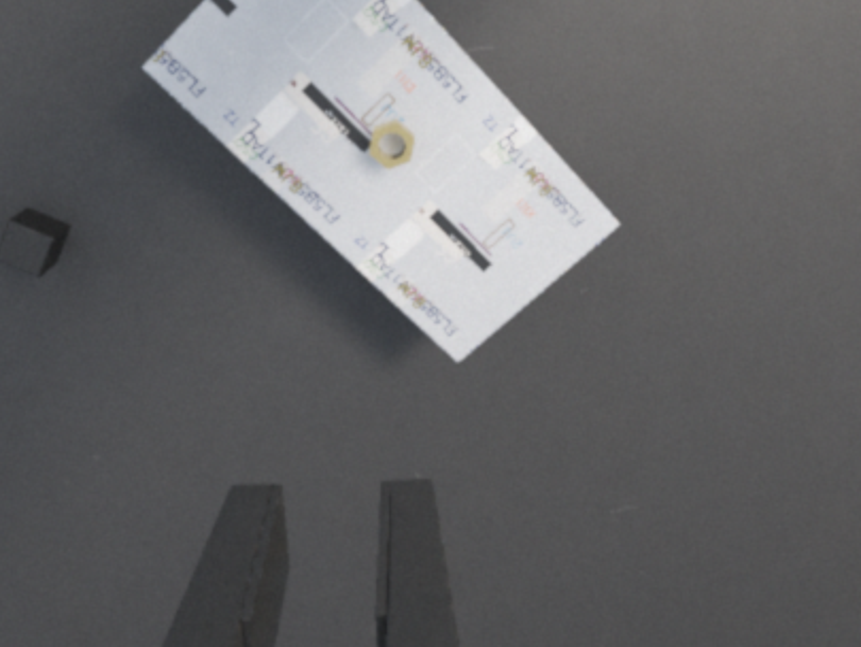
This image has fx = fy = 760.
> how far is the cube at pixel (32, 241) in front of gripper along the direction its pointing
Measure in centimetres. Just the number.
30.6
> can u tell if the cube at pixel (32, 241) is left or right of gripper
left
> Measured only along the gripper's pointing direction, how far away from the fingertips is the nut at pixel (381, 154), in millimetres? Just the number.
262
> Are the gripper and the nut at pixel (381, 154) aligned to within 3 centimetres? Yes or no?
yes
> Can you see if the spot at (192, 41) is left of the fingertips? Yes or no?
yes
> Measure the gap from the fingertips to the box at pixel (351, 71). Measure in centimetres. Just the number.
27.2
